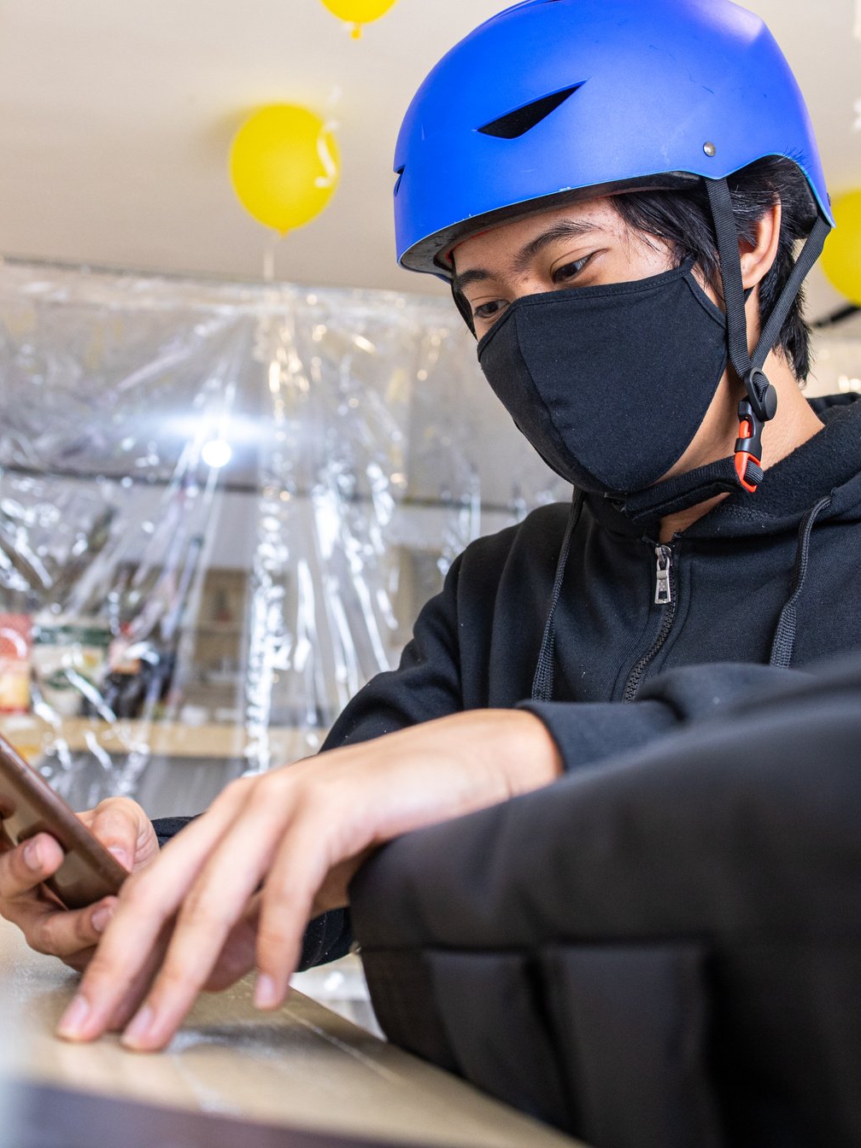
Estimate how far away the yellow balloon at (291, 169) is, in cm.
283.2
